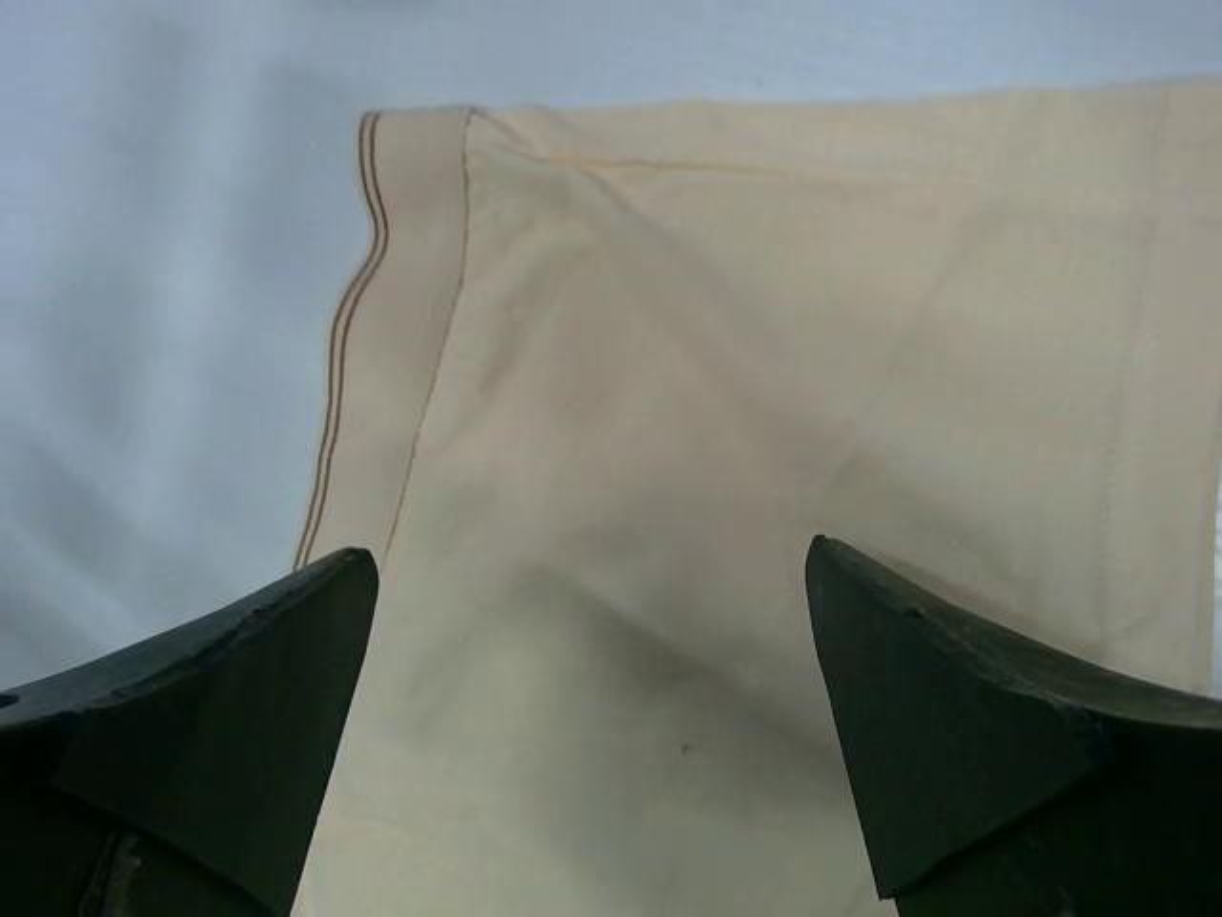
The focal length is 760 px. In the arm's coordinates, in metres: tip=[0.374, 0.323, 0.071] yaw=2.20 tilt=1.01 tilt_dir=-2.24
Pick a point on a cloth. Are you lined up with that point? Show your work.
Cloth: pixel (659, 344)
Where the gripper would land if lowered straight down: (664, 553)
Error right in the picture ≈ 0.001 m
Error up in the picture ≈ 0.052 m
Picture right, in the arm's axes = (cos(yaw), sin(yaw)) = (cos(2.20), sin(2.20)) = (-0.589, 0.808)
Picture up, in the arm's axes = (-sin(yaw), cos(yaw)) = (-0.808, -0.589)
Move = error right * picture right + error up * picture up = 0.001 * (-0.589, 0.808) + 0.052 * (-0.808, -0.589) = (-0.043, -0.030) m
Target = tip + move = (0.374, 0.323) + (-0.043, -0.030) = (0.331, 0.293) m
Length of the move = sqrt((-0.043)^2 + (-0.030)^2) = 0.052 m
Lined up (within 0.02 m)? 0.052 >= 0.02, so no
